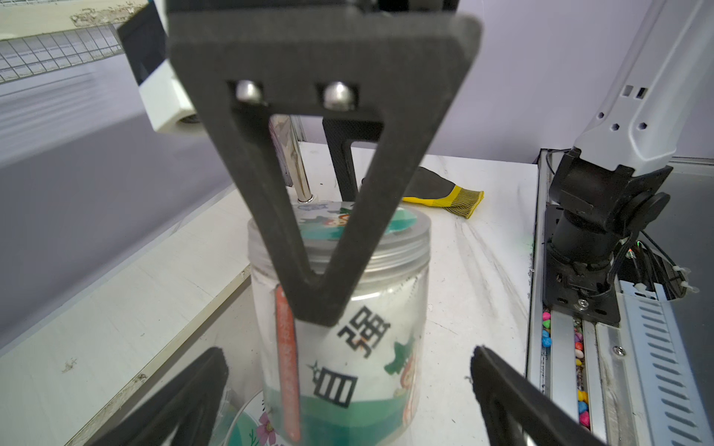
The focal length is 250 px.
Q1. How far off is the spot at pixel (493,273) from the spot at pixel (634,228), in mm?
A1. 150 mm.

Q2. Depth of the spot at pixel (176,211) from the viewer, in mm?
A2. 631 mm.

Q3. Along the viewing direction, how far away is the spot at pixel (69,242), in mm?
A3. 479 mm.

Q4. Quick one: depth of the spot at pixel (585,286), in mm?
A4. 314 mm.

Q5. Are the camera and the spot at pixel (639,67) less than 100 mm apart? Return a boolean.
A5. False

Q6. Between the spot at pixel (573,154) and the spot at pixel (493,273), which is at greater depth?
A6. The spot at pixel (493,273).

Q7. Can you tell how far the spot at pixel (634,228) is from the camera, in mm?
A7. 261 mm.

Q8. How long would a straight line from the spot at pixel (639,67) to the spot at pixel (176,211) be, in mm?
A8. 812 mm.

